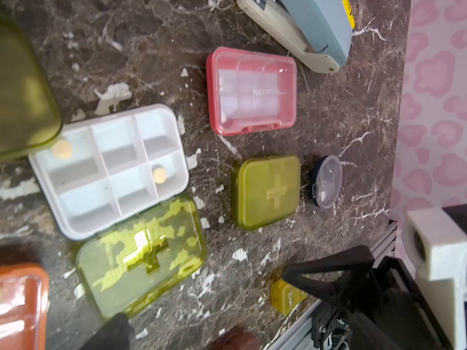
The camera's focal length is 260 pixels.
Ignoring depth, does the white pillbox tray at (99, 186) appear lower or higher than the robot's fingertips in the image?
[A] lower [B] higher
B
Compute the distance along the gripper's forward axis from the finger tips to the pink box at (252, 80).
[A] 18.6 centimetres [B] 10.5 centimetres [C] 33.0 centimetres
A
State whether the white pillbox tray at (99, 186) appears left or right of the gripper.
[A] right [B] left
B
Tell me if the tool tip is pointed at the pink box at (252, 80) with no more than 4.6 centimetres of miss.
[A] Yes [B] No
B
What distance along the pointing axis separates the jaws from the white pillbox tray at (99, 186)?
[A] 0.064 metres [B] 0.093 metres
B
